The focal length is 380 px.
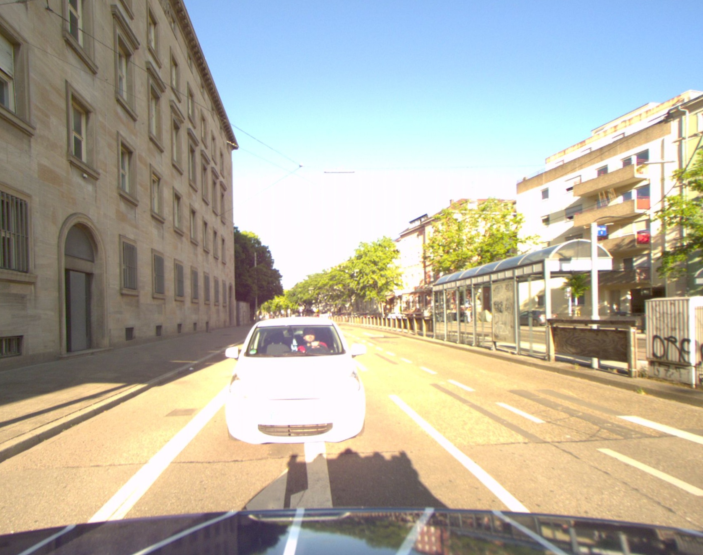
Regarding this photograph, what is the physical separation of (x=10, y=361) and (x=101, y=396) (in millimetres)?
4088

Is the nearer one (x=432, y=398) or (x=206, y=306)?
(x=432, y=398)

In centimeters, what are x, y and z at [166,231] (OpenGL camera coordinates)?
(-1030, 252, -2009)

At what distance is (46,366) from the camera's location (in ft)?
31.5

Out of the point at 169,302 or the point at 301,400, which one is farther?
the point at 169,302

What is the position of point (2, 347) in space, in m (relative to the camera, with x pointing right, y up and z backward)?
(-8.82, -1.72, -8.33)

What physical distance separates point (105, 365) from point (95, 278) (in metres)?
4.08

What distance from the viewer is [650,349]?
7437 mm

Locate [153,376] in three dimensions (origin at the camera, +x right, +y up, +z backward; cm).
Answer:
(-533, -262, -931)

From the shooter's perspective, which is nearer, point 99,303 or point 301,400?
point 301,400

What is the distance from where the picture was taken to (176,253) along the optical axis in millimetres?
21397

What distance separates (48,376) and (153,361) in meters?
3.64

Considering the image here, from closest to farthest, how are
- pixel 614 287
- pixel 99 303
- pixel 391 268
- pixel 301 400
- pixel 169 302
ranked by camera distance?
pixel 301 400, pixel 99 303, pixel 169 302, pixel 614 287, pixel 391 268

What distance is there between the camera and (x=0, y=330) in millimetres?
8135

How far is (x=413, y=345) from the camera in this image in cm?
1716

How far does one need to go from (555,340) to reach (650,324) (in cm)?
268

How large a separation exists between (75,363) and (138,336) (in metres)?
5.25

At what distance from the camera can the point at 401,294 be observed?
238 ft

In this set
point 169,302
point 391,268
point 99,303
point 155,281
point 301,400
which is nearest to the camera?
point 301,400

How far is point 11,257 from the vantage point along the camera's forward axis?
907cm

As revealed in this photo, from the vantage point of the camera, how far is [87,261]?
1255 cm

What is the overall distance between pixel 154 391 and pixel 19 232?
595 cm

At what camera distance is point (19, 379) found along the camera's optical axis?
7838mm
